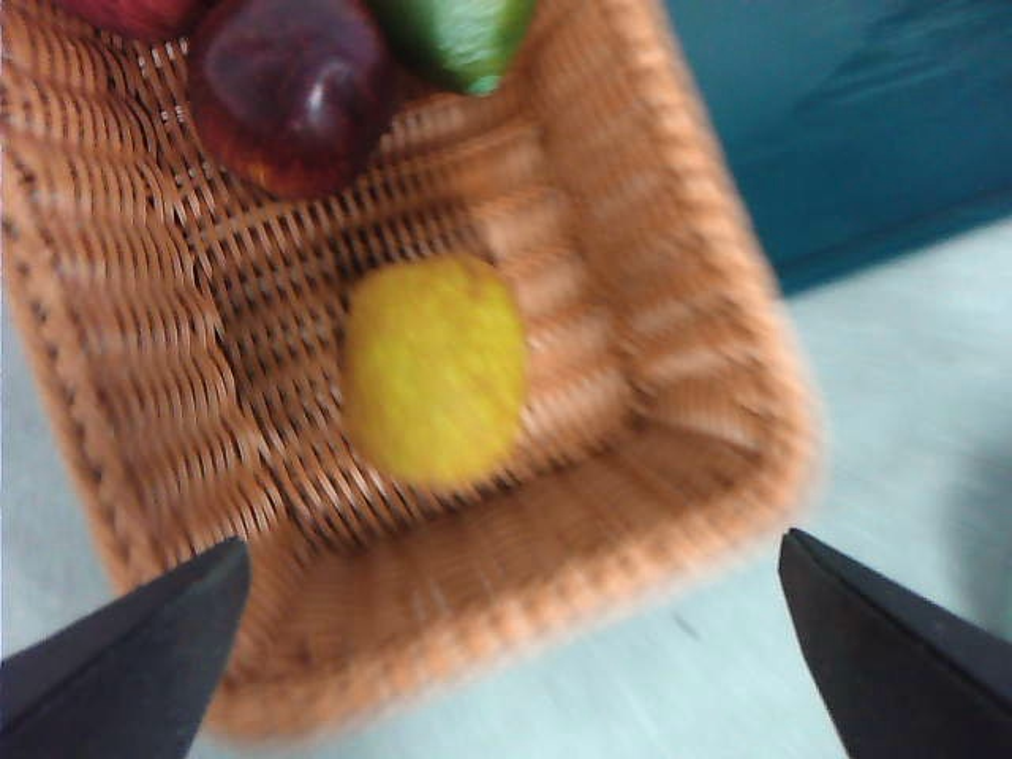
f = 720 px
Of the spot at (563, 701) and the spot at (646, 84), the spot at (646, 84) is higher.
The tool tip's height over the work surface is 0.141 m.
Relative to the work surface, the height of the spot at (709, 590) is 0.000 m.
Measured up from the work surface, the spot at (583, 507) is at 0.041 m.
